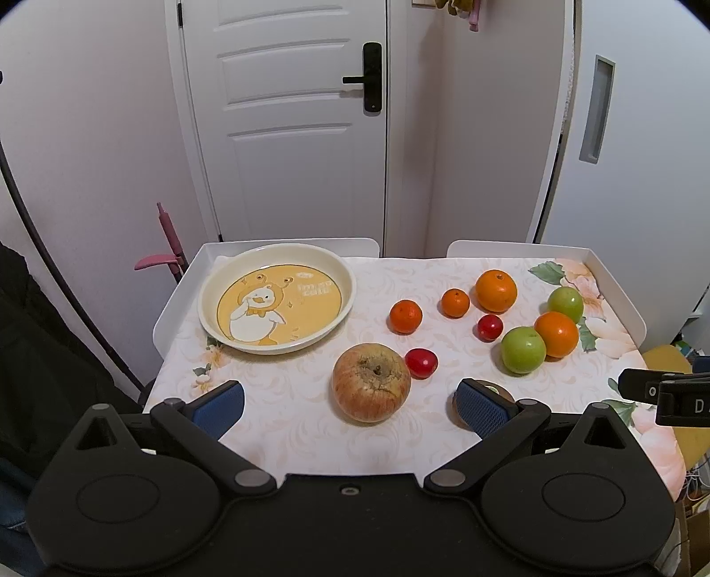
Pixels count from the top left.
Operator: Length of the straight line joining the plate at (209, 311) and the apple at (371, 383), in metres?
Robot: 0.235 meters.
Operator: Length of the straight line joining point (185, 218) and point (511, 113), in metres?
Robot: 1.235 meters.
Operator: Length of the straight line joining point (411, 222) and point (327, 111), in metres?
Robot: 0.605 meters.
Operator: Length of the straight line joining point (301, 58) and point (567, 148), in metres?
Robot: 0.975 meters.
Operator: Tell me if point (411, 222) is nearer to the camera than 3 meters. Answer yes or no.
Robot: Yes.
Operator: From where the camera sits, does point (185, 218) lie nearer than the plate at (209, 311)? Answer yes or no.
Robot: No.
Operator: What is the distance between the camera and the apple at (371, 383), in metres?
Robot: 0.270 meters.
